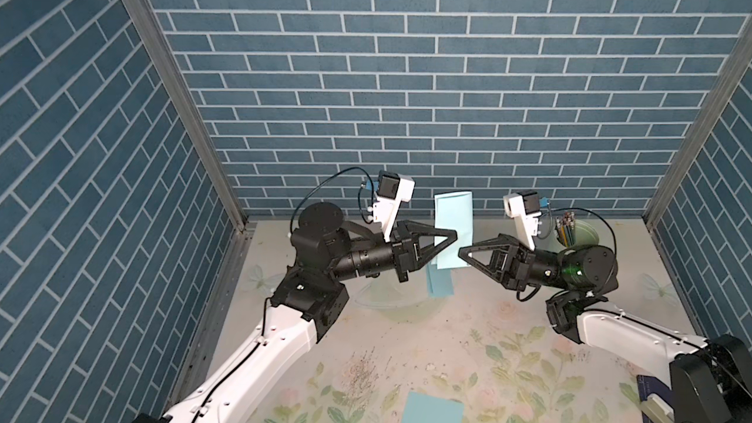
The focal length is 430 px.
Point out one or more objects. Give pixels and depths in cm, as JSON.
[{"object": "coloured pencils in cup", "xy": [564, 225], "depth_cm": 98.1}]
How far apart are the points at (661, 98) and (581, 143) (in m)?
0.194
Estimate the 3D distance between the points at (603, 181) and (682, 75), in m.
0.307
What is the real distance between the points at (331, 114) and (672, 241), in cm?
96.1
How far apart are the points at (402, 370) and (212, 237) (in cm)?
62.0
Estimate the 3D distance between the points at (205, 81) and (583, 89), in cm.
83.5
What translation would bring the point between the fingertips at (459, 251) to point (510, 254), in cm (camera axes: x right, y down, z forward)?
7.7, 0.5, -0.7
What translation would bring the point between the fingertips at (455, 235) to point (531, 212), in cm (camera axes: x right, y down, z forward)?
11.6, -3.5, 0.6
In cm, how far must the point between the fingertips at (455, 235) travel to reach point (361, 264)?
14.6
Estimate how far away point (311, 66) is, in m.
0.927
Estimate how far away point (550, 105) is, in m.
0.997
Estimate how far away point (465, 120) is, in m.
1.023
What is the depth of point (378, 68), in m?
0.931
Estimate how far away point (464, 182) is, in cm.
116.7
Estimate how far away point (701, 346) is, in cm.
50.6
